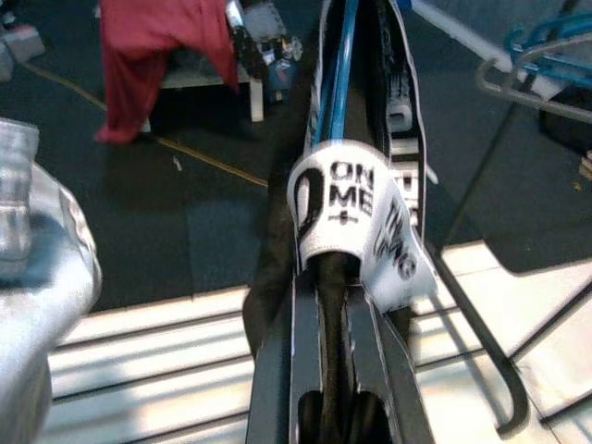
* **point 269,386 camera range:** 67mm
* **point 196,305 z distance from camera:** 902mm
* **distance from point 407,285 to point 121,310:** 898mm
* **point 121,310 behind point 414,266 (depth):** 764mm
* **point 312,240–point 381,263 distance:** 20mm
